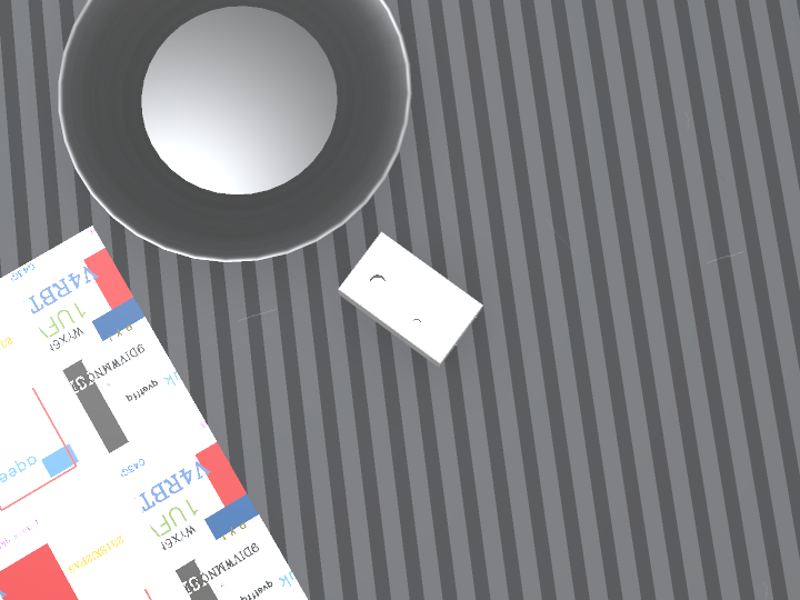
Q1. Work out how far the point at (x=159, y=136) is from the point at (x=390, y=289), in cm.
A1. Approximately 15.6 centimetres

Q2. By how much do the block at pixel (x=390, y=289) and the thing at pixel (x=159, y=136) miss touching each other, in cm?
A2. Approximately 1.6 centimetres

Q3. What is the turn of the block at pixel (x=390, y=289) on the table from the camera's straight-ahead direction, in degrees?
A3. Approximately 55 degrees

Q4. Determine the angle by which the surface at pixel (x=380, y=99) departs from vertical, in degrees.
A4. Approximately 61 degrees

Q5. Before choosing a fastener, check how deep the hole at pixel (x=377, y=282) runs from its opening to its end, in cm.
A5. Approximately 1.0 centimetres

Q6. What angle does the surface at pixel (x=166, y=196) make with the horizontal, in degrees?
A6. Approximately 26 degrees

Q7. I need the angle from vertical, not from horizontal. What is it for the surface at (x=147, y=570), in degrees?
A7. Approximately 90 degrees

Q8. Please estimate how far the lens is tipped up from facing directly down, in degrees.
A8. Approximately 9 degrees

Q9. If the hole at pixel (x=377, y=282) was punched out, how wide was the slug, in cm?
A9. Approximately 0.9 centimetres

